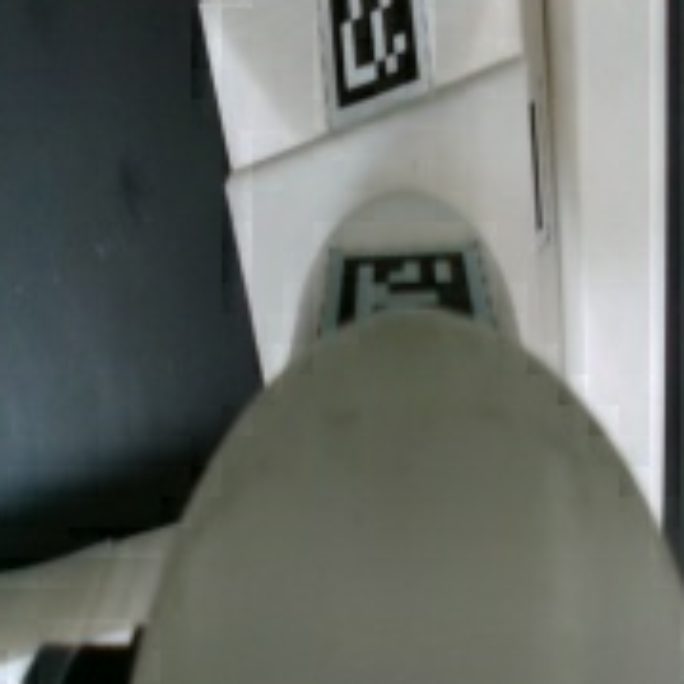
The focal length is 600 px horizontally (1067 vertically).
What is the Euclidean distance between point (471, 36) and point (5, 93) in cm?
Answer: ~13.0 centimetres
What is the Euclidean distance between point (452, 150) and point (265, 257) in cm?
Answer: ~3.7 centimetres
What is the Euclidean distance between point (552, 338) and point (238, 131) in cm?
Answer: ~9.3 centimetres
